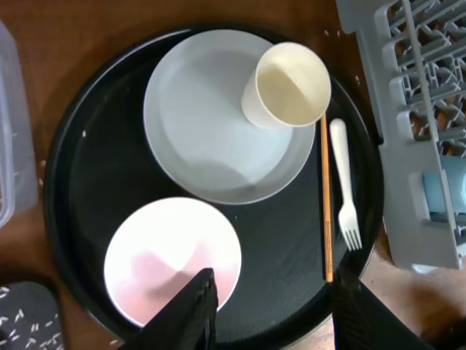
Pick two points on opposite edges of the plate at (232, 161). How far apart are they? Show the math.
True span ≈ 18.6 cm
Edge pixels: (182, 41), (264, 198)
Apparent span = √((264 − 182)² + (198 − 41)²) = 177 px
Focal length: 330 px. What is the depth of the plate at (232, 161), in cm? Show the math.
Depth = focal length × true span ÷ apparent span = 330 × 18.6 ÷ 177 = 34.7 cm
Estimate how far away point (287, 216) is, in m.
0.386
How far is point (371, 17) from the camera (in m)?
0.379
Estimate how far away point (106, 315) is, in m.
0.307
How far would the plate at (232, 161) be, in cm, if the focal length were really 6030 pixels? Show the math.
Depth = focal length × true span ÷ apparent span = 6030 × 18.6 ÷ 177 = 633.7 cm
